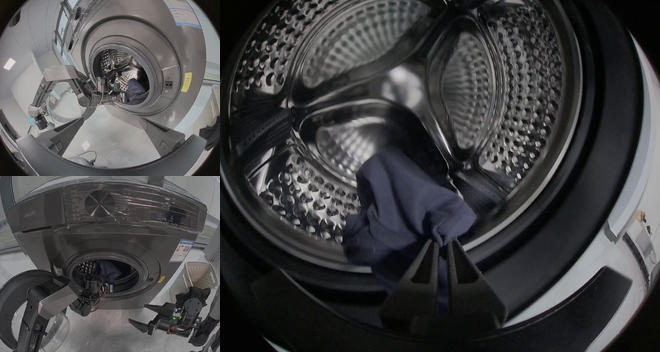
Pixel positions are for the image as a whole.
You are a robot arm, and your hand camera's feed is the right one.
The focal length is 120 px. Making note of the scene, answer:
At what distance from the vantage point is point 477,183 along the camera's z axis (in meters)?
0.237

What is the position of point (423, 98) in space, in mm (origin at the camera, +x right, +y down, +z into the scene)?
(-31, -153, 210)

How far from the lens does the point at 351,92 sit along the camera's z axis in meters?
0.156

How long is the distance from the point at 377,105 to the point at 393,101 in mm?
31

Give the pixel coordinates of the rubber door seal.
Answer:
[586, 174]

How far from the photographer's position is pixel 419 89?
197mm

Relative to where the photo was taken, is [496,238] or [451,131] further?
[451,131]

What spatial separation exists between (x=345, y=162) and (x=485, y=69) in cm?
42.1

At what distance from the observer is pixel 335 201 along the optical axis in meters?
0.184

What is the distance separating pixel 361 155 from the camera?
232mm

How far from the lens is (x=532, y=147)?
0.200 metres

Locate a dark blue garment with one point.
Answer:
(402, 206)

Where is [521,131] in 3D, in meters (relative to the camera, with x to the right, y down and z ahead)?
(0.182, -0.098, 0.219)

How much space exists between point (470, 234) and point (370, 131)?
0.252 meters

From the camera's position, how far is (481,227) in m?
0.116

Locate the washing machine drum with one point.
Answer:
[357,59]

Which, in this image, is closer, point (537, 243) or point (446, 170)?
point (537, 243)

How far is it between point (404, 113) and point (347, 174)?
0.196m

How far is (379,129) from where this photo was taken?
22.0cm
